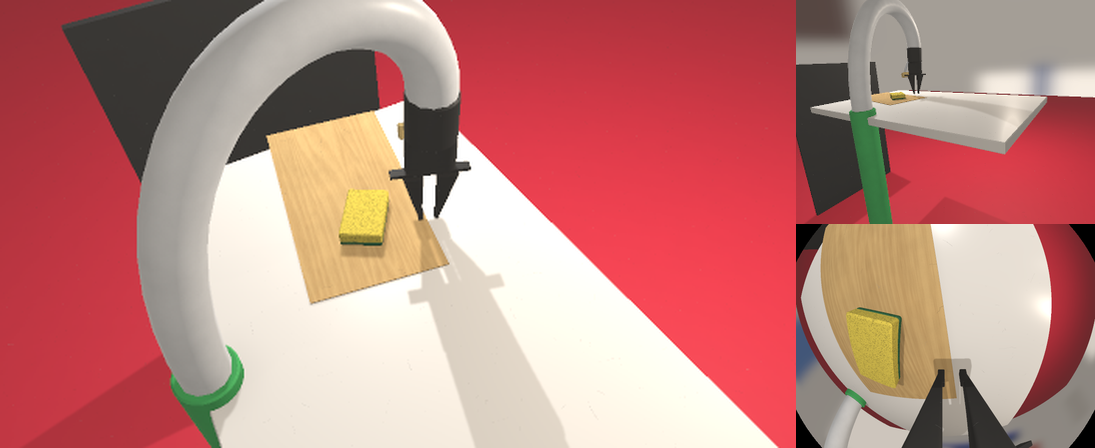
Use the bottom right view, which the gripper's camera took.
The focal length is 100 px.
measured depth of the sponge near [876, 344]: 3.6 inches.
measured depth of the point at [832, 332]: 4.6 inches.
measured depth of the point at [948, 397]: 6.7 inches.
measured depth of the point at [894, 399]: 7.6 inches.
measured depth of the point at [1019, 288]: 3.4 inches.
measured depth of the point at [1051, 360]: 43.3 inches.
